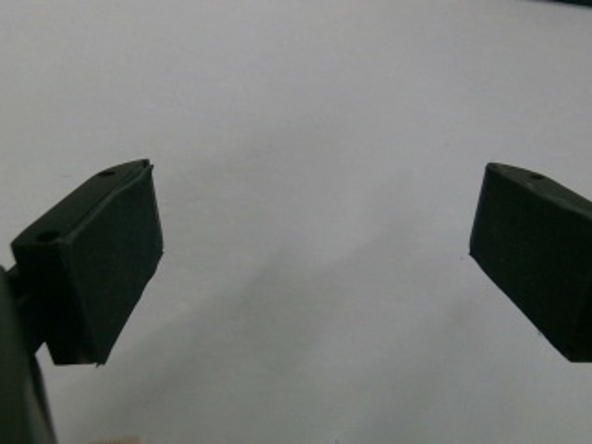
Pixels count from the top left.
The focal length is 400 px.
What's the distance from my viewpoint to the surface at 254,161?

16.0 centimeters

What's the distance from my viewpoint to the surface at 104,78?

18.0 centimeters

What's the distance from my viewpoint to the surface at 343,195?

15.3 centimeters

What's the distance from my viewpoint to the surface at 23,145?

16.0 centimeters

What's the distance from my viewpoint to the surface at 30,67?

18.2 centimeters

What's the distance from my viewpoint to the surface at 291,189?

15.4 centimeters

